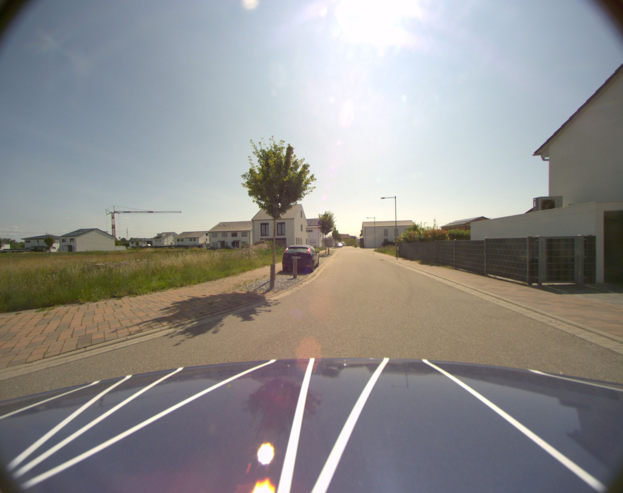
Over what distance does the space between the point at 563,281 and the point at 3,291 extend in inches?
613

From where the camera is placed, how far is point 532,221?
8395 millimetres

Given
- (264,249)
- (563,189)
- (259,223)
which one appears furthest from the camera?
(259,223)

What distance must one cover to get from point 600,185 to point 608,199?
66cm

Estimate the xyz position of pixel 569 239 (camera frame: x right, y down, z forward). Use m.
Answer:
(8.33, -0.21, 7.04)

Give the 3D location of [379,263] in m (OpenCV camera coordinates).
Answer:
(5.32, 1.30, 17.16)

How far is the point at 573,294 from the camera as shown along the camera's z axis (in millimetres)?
5921

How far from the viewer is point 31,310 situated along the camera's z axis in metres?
5.47

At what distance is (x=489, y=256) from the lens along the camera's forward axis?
852cm

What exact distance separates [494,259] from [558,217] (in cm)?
223

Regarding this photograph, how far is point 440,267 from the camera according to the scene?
12364mm

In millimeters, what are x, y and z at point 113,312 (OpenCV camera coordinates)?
(-5103, 1688, 5670)

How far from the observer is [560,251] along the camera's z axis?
21.2 feet

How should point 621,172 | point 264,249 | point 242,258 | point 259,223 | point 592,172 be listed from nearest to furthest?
point 621,172 → point 592,172 → point 242,258 → point 264,249 → point 259,223

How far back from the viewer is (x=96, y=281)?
712 centimetres

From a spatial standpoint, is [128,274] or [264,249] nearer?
[128,274]

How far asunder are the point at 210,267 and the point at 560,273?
44.2ft

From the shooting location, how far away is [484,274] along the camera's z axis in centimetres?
884

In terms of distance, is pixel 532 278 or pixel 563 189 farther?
pixel 563 189

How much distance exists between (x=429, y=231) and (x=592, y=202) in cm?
758

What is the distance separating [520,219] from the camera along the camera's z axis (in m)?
8.96

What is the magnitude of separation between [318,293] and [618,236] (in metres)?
9.10

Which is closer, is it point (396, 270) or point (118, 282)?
point (118, 282)
